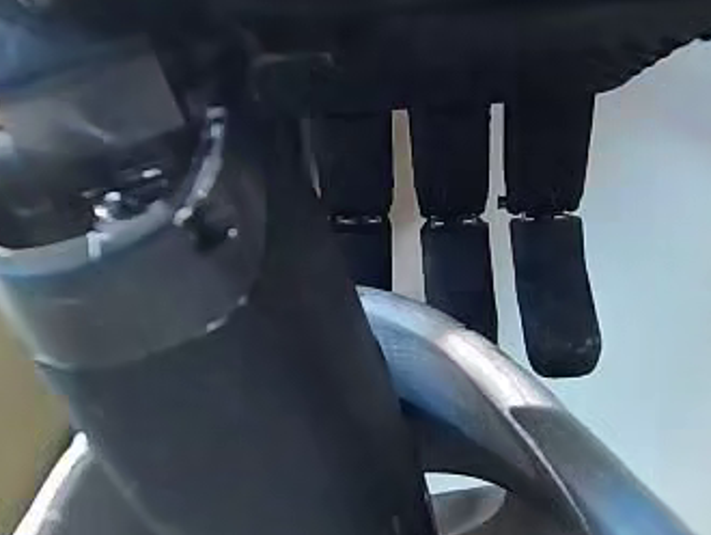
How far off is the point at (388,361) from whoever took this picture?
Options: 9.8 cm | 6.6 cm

9.8 cm

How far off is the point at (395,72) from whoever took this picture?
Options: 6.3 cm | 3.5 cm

6.3 cm

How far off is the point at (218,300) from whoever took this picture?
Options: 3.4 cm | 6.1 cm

6.1 cm

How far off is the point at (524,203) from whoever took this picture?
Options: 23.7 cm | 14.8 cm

14.8 cm

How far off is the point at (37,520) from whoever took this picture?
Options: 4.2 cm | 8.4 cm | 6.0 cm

8.4 cm

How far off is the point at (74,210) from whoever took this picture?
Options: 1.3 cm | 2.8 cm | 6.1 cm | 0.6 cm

6.1 cm

